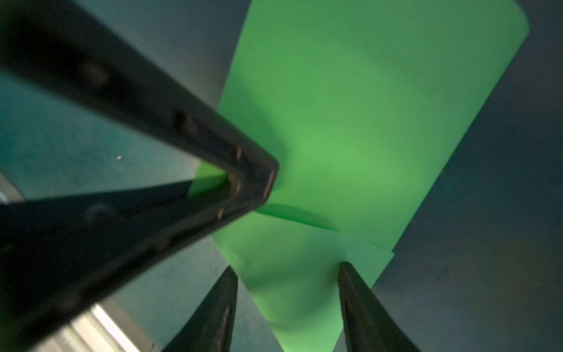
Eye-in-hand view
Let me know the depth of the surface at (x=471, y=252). 9.3 centimetres
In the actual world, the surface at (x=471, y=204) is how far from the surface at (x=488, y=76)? 5.2 centimetres
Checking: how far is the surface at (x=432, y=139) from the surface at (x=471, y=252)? 5.4 centimetres
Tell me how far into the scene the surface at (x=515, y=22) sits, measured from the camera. 7.7 centimetres
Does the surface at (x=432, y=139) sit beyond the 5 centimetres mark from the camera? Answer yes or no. yes
